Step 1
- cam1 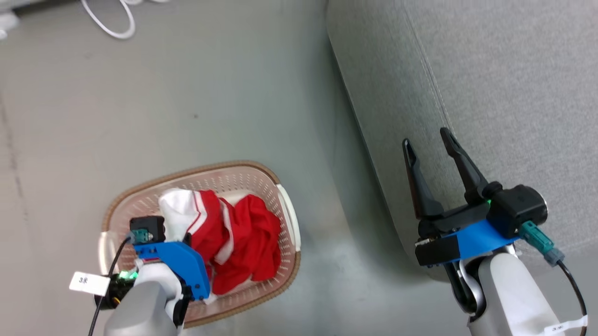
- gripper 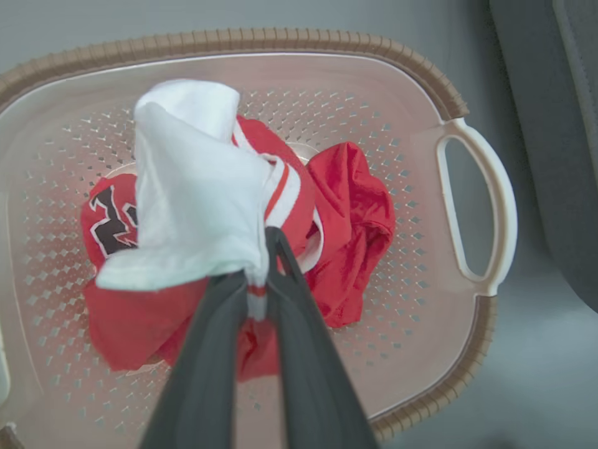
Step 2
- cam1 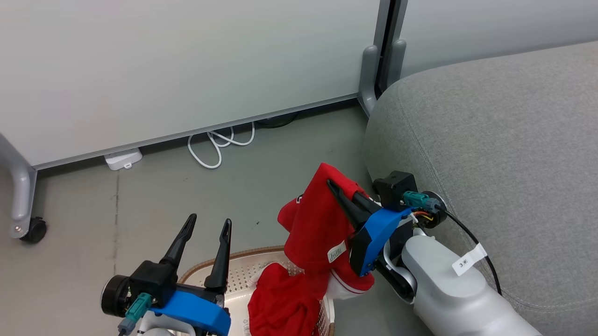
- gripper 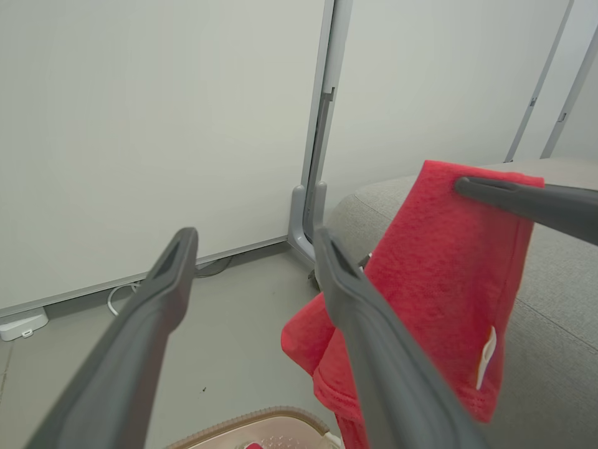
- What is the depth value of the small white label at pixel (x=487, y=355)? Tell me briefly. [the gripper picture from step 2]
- Depth: 18.8 centimeters.
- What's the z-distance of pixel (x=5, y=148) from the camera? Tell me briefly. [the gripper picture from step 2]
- Approximately 44.4 centimeters.
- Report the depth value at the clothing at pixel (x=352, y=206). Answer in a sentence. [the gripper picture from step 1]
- The clothing at pixel (x=352, y=206) sits about 25.2 centimeters away.
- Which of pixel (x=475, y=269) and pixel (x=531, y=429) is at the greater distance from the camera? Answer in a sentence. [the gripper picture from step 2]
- Pixel (x=531, y=429) is the farther one.
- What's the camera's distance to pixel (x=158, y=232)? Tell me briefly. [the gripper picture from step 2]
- Looks like 68.0 centimeters.
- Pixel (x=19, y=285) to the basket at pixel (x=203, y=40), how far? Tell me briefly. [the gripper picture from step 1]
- About 17.1 centimeters, straight-line.
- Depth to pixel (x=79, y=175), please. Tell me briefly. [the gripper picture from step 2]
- Roughly 52.9 centimeters from the viewpoint.
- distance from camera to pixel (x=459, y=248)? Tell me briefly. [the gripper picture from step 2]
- Estimated at 18.2 centimeters.
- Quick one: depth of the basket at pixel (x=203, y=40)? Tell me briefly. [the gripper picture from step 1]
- About 15.6 centimeters from the camera.
